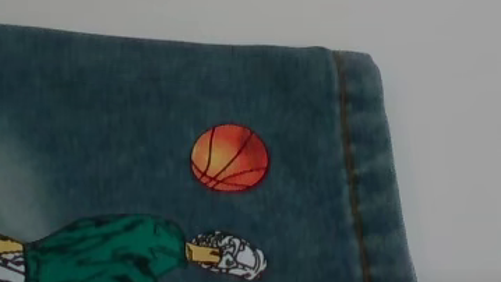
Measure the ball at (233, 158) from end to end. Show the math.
Actual size ≈ 2.7 cm
Edges: (191, 158), (268, 158)
Size in the image = 268 - 191 = 77 px
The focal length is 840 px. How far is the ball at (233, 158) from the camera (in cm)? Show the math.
Depth = focal length * actual size / size in the image = 840 * 2.7 / 77 = 29.5 cm
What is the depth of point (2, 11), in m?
0.336
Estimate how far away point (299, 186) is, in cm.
28.5
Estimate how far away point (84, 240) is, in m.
0.272
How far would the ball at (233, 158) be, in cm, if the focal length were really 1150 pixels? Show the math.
Depth = focal length * actual size / size in the image = 1150 * 2.7 / 77 = 40.3 cm
